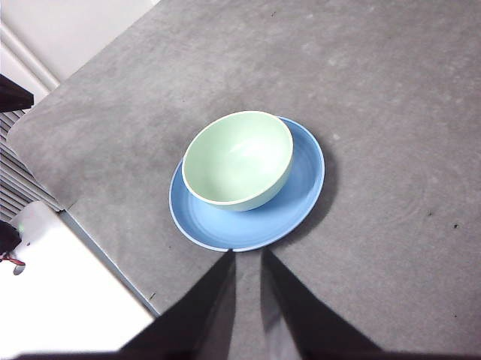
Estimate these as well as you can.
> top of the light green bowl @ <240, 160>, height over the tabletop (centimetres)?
Around 5.6 cm
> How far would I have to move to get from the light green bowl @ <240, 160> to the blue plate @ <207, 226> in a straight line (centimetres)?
Around 9.7 cm
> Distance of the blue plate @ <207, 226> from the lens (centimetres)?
Around 40.9 cm
